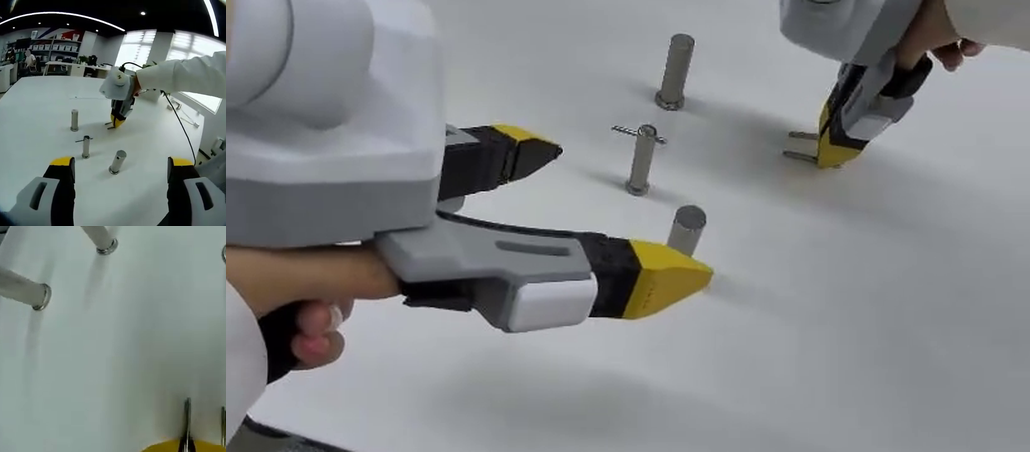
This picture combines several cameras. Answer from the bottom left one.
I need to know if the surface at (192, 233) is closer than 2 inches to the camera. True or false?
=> False
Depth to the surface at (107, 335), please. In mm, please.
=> 132 millimeters
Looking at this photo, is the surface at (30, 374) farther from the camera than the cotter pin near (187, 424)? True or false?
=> True
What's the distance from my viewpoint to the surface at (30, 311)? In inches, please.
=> 6.6 inches
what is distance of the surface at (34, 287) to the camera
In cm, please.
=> 14.3 centimeters
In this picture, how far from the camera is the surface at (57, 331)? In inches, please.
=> 5.9 inches
